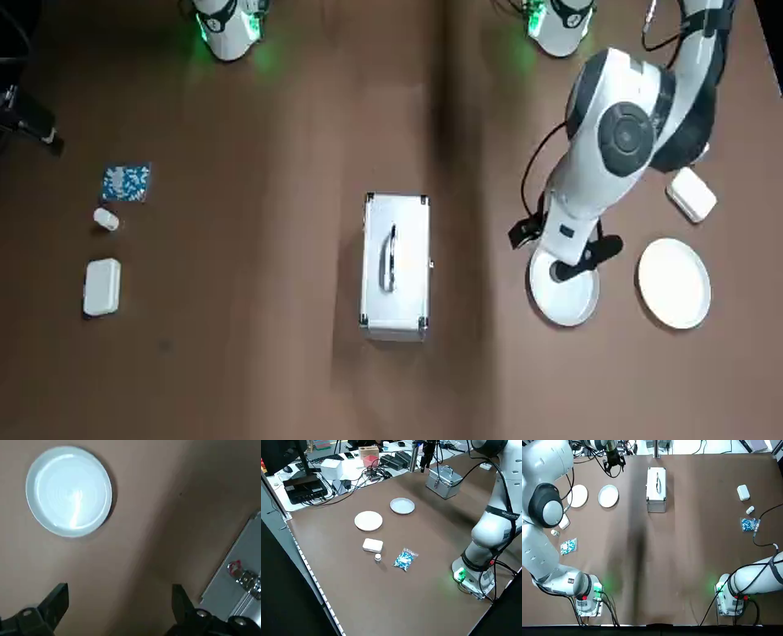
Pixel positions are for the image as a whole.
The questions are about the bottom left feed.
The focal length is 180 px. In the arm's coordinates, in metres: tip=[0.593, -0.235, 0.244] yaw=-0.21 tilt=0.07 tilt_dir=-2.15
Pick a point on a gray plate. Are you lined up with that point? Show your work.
Gray plate: pixel (68, 491)
Where the gripper would land: (131, 530)
Error right in the picture ≈ -0.136 m
Error up in the picture ≈ 0.087 m
Picture right, in the arm's axes = (cos(yaw), sin(yaw)) = (cos(-0.21), sin(-0.21)) = (0.978, -0.208)
Picture up, in the arm's axes = (-sin(yaw), cos(yaw)) = (0.208, 0.978)
Move = error right * picture right + error up * picture up = -0.136 * (0.978, -0.208) + 0.087 * (0.208, 0.978) = (-0.115, 0.113) m
New position = tip + move = (0.593, -0.235) + (-0.115, 0.113) = (0.478, -0.122) m
Distance to move = sqrt((-0.115)^2 + 0.113^2) = 0.161 m
Lined up (within 0.02 m)? 0.161 >= 0.02, so no
